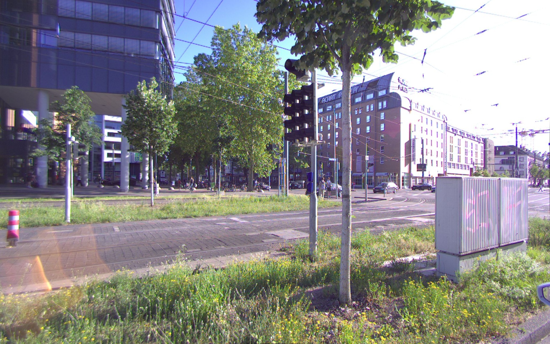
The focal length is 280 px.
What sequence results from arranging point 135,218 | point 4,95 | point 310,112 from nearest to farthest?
point 310,112, point 135,218, point 4,95

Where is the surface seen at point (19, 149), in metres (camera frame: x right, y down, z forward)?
(-26.47, -2.43, 28.94)

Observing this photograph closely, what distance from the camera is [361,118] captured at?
77753 millimetres

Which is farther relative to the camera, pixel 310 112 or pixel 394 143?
pixel 394 143

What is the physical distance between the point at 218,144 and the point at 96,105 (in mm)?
18645

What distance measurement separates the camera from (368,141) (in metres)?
75.7

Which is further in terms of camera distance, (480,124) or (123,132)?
(480,124)

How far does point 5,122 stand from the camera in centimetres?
3515

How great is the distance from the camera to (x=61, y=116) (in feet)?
68.6

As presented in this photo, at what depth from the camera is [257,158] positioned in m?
35.9

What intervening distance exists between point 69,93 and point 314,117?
2299cm

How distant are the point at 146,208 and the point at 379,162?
68546 millimetres

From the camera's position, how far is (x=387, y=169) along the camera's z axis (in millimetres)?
71125

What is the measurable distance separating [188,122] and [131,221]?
98.8 feet

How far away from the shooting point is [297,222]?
10606 mm

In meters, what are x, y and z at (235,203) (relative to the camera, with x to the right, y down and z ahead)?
(-2.44, 1.67, 16.58)

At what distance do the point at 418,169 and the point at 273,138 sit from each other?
5488 centimetres

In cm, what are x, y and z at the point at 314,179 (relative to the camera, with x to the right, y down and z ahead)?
(77, 11, 575)

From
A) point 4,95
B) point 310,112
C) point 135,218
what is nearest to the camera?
point 310,112

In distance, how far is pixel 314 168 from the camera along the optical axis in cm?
598

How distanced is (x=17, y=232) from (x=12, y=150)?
28.9m

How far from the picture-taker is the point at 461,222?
4.04 meters
